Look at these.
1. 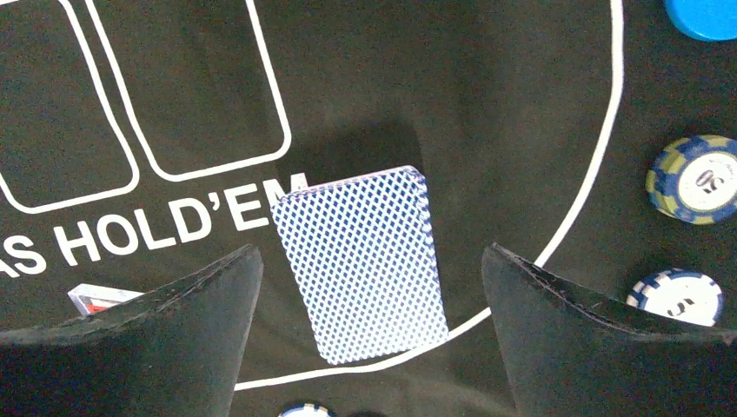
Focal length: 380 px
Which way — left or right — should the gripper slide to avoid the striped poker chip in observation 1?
left
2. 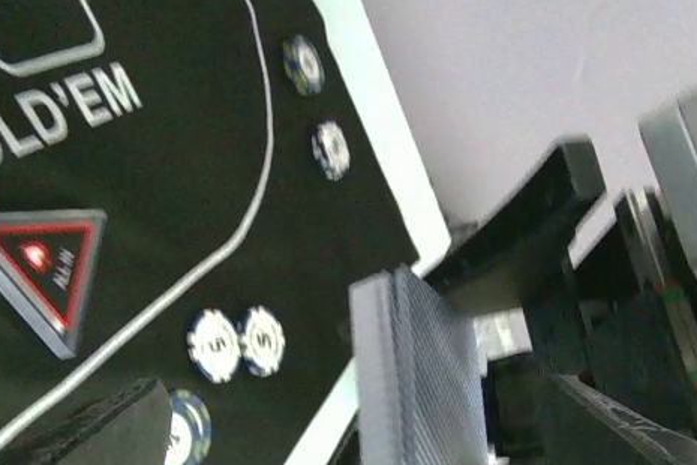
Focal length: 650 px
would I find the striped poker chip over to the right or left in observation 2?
left
